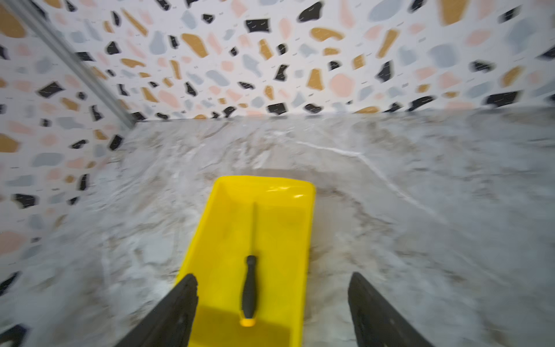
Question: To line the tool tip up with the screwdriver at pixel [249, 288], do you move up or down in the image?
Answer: Should be down.

